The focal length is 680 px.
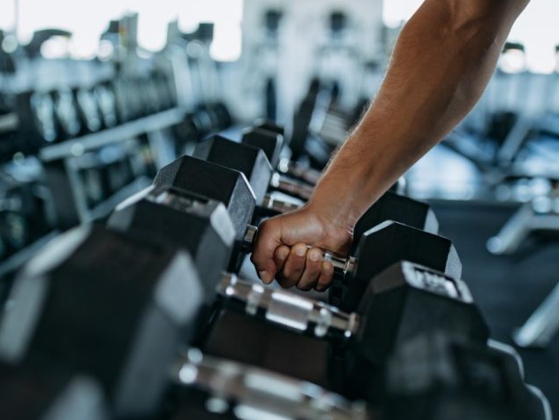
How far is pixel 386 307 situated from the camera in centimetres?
53

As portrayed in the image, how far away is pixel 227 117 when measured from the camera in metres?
6.23

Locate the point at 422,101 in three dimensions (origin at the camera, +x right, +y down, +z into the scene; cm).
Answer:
(19, -14, 87)

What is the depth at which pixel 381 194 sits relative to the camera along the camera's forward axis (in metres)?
0.89

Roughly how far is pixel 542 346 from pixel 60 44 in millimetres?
5885

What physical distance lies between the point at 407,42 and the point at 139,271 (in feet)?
2.01

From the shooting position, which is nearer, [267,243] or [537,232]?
[267,243]

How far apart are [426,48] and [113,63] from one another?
5666mm

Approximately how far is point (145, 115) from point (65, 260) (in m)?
4.25

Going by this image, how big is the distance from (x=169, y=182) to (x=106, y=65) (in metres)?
6.86

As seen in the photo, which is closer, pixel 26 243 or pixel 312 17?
pixel 26 243

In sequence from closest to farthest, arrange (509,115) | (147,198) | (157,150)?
1. (147,198)
2. (157,150)
3. (509,115)

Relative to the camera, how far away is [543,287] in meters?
3.43

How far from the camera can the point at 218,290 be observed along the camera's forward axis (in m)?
0.59

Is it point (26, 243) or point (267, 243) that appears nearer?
point (267, 243)

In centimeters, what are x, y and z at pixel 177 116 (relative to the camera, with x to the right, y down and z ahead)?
(-79, -73, 522)

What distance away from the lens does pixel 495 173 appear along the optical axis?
218 inches

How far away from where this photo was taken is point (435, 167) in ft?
21.9

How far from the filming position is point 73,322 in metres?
0.39

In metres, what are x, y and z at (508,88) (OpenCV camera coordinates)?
(2.98, -1.58, 8.75)

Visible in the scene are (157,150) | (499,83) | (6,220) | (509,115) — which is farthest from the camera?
(499,83)

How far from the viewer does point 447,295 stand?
524 millimetres

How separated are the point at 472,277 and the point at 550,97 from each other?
4753 mm
